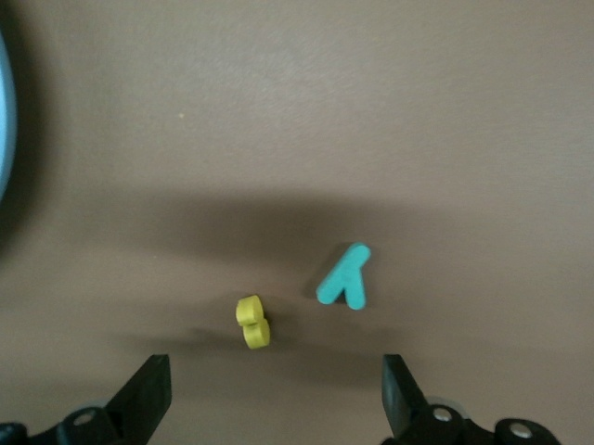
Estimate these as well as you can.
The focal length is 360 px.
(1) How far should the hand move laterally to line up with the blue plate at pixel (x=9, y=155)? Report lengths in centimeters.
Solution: 10.2 cm to the left
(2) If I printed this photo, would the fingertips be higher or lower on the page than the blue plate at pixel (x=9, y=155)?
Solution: lower
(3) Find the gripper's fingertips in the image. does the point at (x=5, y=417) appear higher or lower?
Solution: lower
